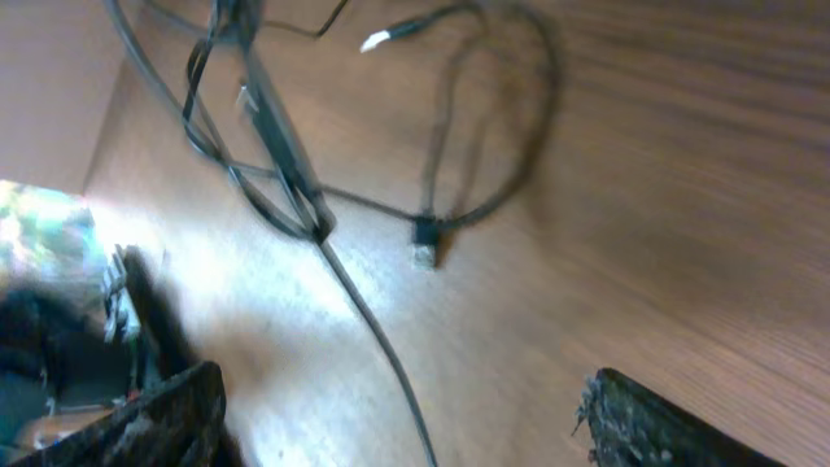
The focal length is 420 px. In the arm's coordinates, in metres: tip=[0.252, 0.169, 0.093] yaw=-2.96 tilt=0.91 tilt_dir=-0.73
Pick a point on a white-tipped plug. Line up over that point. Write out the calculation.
White-tipped plug: pixel (381, 36)
Where the gripper would land: (569, 365)
Error right in the picture ≈ -0.109 m
Error up in the picture ≈ 0.213 m
Picture right, in the arm's axes = (cos(yaw), sin(yaw)) = (cos(-2.96), sin(-2.96)) = (-0.984, -0.181)
Picture up, in the arm's axes = (-sin(yaw), cos(yaw)) = (0.181, -0.984)
Move = error right × picture right + error up × picture up = -0.109 × (-0.984, -0.181) + 0.213 × (0.181, -0.984) = (0.146, -0.190) m
New position = tip + move = (0.252, 0.169) + (0.146, -0.190) = (0.398, -0.021) m
Length of the move = √(0.146² + (-0.190)²) = 0.240 m
Already lined up (within 0.02 m)? 0.240 ≥ 0.02, so no
